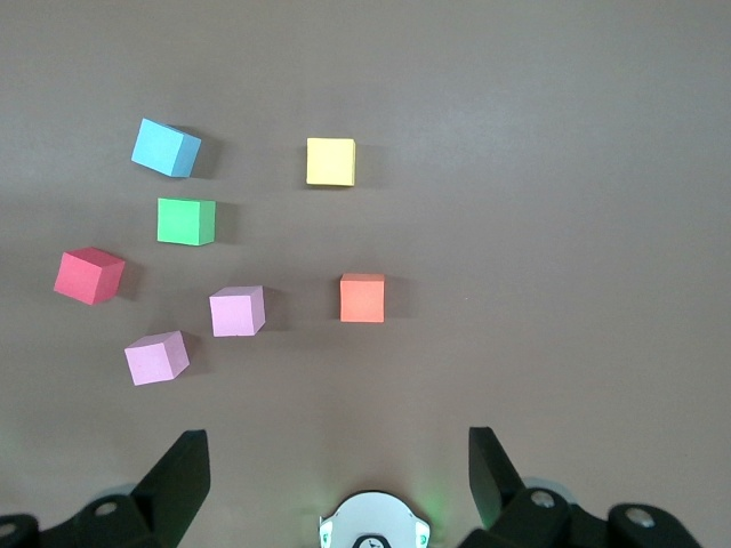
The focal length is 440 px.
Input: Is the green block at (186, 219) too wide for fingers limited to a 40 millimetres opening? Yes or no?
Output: Yes
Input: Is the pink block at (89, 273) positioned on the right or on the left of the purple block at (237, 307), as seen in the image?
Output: Left
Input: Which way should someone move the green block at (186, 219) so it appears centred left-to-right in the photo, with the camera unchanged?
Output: Right
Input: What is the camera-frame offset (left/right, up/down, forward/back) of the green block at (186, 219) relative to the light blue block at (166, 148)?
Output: Right: 21 millimetres, down: 94 millimetres, forward: 18 millimetres
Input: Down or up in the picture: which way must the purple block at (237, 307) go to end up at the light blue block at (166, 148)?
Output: Up
